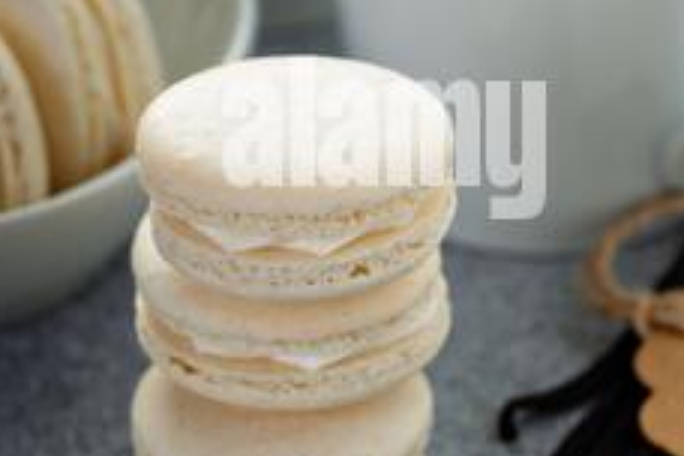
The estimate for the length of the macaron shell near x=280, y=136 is 1.8 inches.
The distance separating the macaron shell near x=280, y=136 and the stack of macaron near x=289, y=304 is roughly 1.0 inches.
